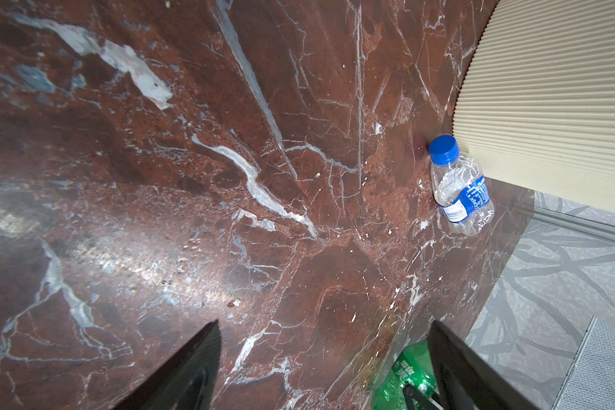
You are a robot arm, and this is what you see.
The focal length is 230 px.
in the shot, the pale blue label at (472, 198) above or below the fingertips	above
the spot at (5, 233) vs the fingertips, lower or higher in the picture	higher
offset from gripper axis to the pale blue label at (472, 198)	right: 20 centimeters, down: 4 centimeters
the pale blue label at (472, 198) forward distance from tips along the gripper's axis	21 centimeters
